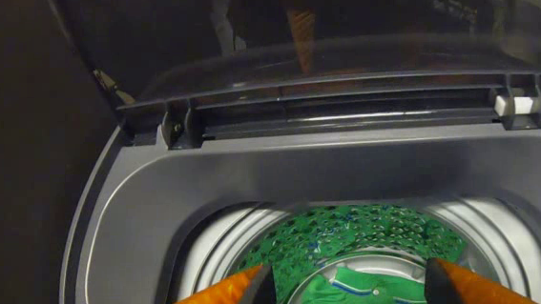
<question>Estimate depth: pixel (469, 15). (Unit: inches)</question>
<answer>5.9 in</answer>
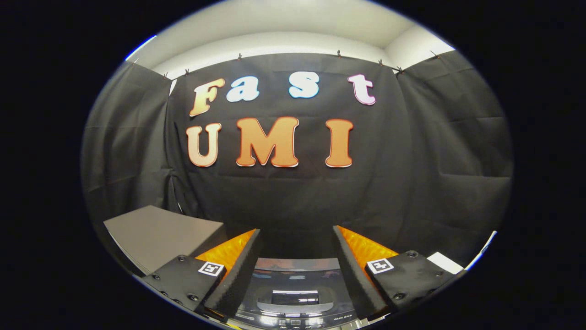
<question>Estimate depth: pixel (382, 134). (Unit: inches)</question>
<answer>33.7 in</answer>
